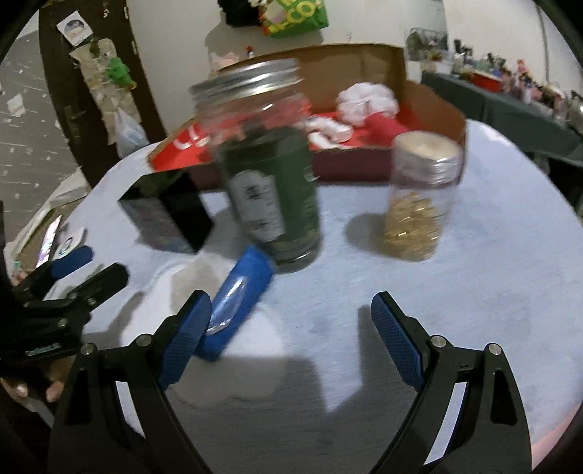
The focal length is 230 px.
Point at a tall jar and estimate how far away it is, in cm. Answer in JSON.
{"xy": [254, 111], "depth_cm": 8.7}
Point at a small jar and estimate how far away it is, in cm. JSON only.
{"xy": [428, 160], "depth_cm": 9.2}
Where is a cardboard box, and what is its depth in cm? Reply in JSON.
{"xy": [328, 68], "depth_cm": 32.8}
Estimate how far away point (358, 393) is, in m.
0.089
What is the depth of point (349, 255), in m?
0.155
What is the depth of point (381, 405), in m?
0.081
